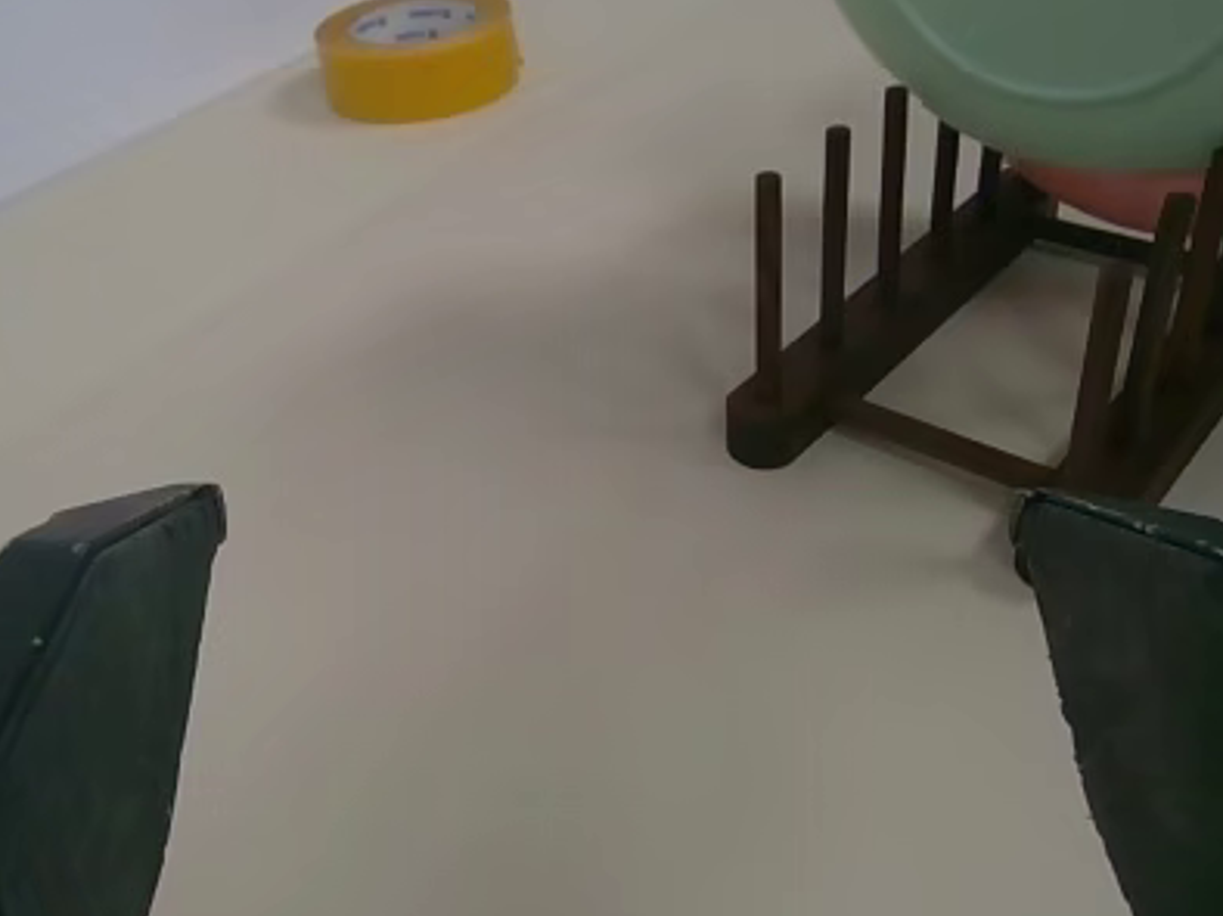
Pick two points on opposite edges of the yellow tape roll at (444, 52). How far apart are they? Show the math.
Physical size: about 10.1 cm
Opposite edges: (320, 70), (517, 42)
Size in the image = sqrt((517 - 320)^2 + (70 - 42)^2) = 199 px
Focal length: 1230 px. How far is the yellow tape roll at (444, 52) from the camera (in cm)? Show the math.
Depth = focal length * physical size / size in the image = 1230 * 10.1 / 199 = 62.4 cm
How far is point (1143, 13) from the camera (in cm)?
29.6
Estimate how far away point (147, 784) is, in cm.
8.2
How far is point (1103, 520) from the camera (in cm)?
9.2
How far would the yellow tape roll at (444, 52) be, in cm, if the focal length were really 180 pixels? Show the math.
Depth = focal length * physical size / size in the image = 180 * 10.1 / 199 = 9.1 cm
